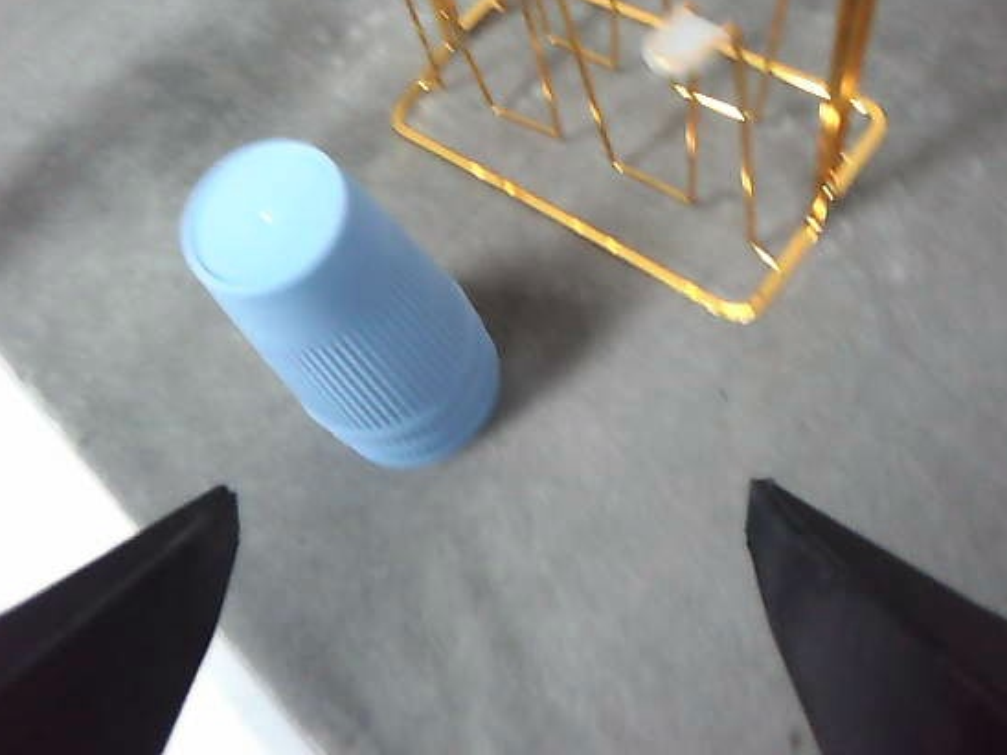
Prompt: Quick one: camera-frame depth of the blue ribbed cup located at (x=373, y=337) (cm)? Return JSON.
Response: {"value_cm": 29.2}

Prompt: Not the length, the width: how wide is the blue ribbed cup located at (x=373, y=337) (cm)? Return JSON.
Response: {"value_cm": 6.9}

